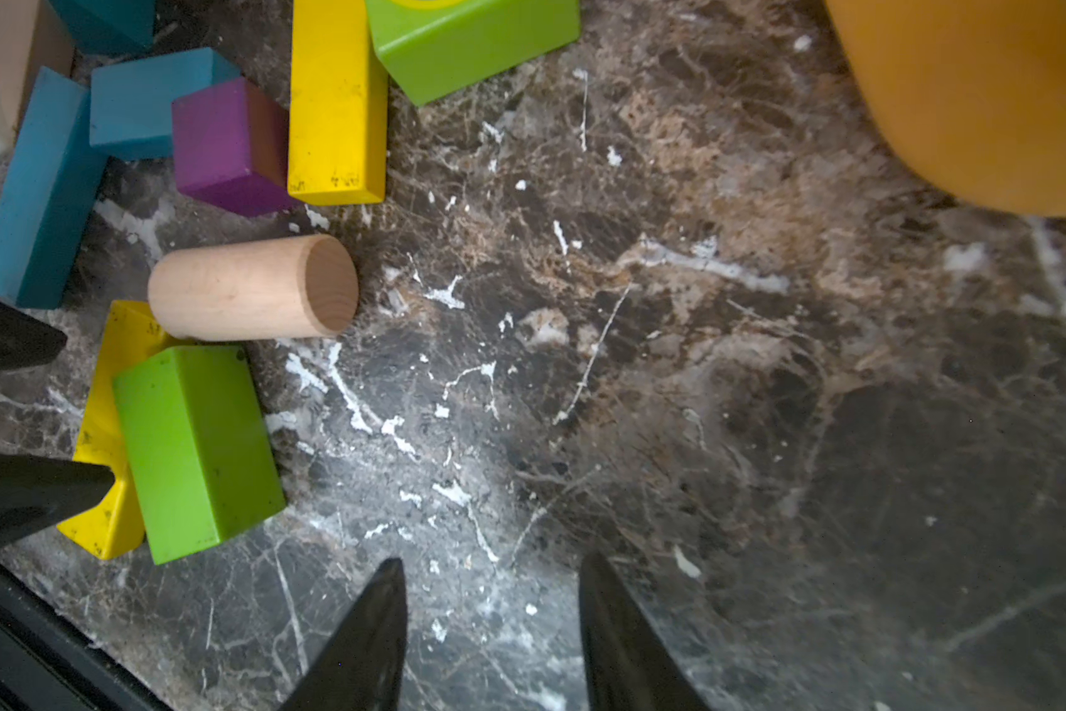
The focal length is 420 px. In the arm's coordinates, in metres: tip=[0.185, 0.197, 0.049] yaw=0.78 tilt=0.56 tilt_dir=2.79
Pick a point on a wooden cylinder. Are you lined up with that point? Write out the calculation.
Wooden cylinder: pixel (262, 289)
Going straight down, the gripper lands at: (527, 512)
Gap right in the picture ≈ -0.075 m
Gap up in the picture ≈ 0.065 m
Picture right, in the arm's axes = (cos(yaw), sin(yaw)) = (cos(0.78), sin(0.78)) = (0.711, 0.703)
Picture up, in the arm's axes = (-sin(yaw), cos(yaw)) = (-0.703, 0.711)
Move = gap right × picture right + gap up × picture up = -0.075 × (0.711, 0.703) + 0.065 × (-0.703, 0.711) = (-0.099, -0.007) m
New position = tip + move = (0.185, 0.197) + (-0.099, -0.007) = (0.086, 0.190) m
Length of the move = √((-0.099)² + (-0.007)²) = 0.099 m
Lined up (within 0.02 m)? 0.099 ≥ 0.02, so no
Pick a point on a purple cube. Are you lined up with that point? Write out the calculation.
Purple cube: pixel (228, 122)
Going straight down, the gripper lands at: (527, 512)
Gap right in the picture ≈ -0.089 m
Gap up in the picture ≈ 0.113 m
Picture right, in the arm's axes = (cos(yaw), sin(yaw)) = (cos(0.78), sin(0.78)) = (0.711, 0.703)
Picture up, in the arm's axes = (-sin(yaw), cos(yaw)) = (-0.703, 0.711)
Move = gap right × picture right + gap up × picture up = -0.089 × (0.711, 0.703) + 0.113 × (-0.703, 0.711) = (-0.143, 0.018) m
New position = tip + move = (0.185, 0.197) + (-0.143, 0.018) = (0.042, 0.215) m
Length of the move = √((-0.143)² + 0.018²) = 0.144 m
Lined up (within 0.02 m)? 0.144 ≥ 0.02, so no
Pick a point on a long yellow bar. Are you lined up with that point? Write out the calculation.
Long yellow bar: pixel (341, 82)
Going straight down, the gripper lands at: (527, 512)
Gap right in the picture ≈ -0.059 m
Gap up in the picture ≈ 0.129 m
Picture right, in the arm's axes = (cos(yaw), sin(yaw)) = (cos(0.78), sin(0.78)) = (0.711, 0.703)
Picture up, in the arm's axes = (-sin(yaw), cos(yaw)) = (-0.703, 0.711)
Move = gap right × picture right + gap up × picture up = -0.059 × (0.711, 0.703) + 0.129 × (-0.703, 0.711) = (-0.133, 0.050) m
New position = tip + move = (0.185, 0.197) + (-0.133, 0.050) = (0.052, 0.247) m
Length of the move = √((-0.133)² + 0.050²) = 0.142 m
Lined up (within 0.02 m)? 0.142 ≥ 0.02, so no
